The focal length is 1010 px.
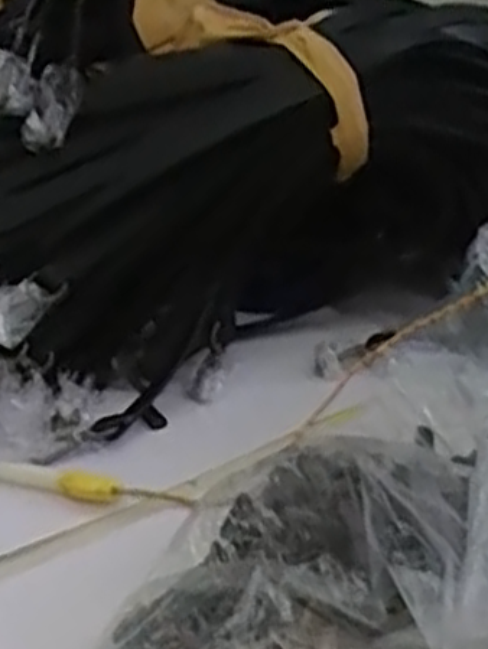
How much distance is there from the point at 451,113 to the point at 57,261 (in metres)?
0.283

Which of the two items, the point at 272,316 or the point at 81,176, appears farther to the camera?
the point at 272,316

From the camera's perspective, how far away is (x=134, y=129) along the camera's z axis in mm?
608

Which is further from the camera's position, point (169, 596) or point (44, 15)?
point (44, 15)

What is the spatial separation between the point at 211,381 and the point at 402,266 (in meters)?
0.173

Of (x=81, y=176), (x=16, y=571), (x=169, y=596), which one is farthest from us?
(x=81, y=176)

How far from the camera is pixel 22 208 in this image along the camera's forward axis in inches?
22.71

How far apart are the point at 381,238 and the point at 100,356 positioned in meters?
0.231

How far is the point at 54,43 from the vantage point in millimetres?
641

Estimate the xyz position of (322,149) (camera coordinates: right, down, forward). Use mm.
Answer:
(48, -107, 619)

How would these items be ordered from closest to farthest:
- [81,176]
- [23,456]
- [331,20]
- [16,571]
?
[16,571]
[23,456]
[81,176]
[331,20]

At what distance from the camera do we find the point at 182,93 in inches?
24.37

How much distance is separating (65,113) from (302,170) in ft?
0.481

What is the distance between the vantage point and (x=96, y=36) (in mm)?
691

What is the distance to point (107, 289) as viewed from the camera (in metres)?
0.585

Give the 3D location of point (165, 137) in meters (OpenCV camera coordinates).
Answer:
(-0.047, -0.112, 0.603)

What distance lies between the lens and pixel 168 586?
42.1 cm

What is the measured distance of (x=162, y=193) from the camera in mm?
591

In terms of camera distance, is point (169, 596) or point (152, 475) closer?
point (169, 596)

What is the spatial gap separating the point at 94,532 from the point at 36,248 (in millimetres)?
169

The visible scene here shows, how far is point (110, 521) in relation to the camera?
504mm

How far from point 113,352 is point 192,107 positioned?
0.514 feet

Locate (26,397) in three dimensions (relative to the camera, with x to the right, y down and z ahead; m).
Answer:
(-0.119, 0.040, 0.552)
